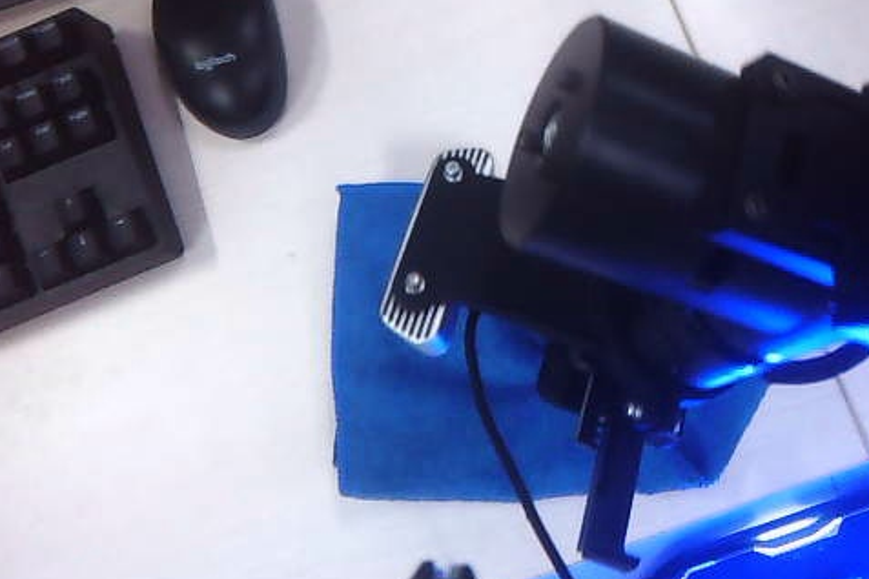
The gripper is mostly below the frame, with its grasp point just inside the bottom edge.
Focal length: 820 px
<question>Does the black mouse sit on the left-hand side of the gripper in this picture? (Y/N)</question>
<answer>Y</answer>
<question>Does the black keyboard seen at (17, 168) sit on the left-hand side of the gripper in this picture? (Y/N)</question>
<answer>Y</answer>
<question>Does the rag sit on the left-hand side of the gripper in this picture? (Y/N)</question>
<answer>Y</answer>
<question>how far is the rag in front of gripper along the direction its pointing
Roughly is fine.</question>
<answer>236 mm</answer>
<question>How far must the jaws travel forward to reach the level of the black mouse? Roughly is fine.</question>
<answer>346 mm</answer>
<question>gripper pushed 700 mm where it points... still short of the black keyboard? (Y/N)</question>
<answer>N</answer>
